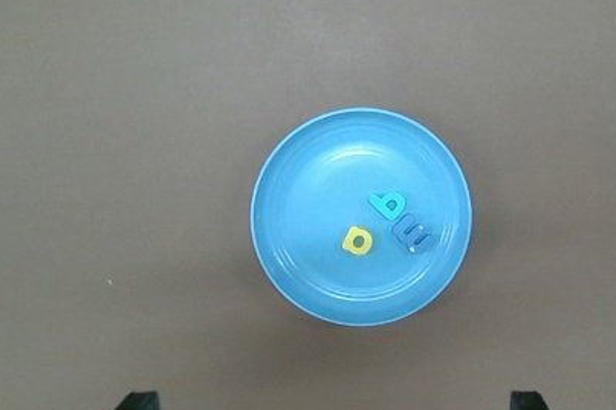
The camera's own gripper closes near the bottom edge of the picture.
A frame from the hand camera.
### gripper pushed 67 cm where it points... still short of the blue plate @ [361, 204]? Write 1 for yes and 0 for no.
0

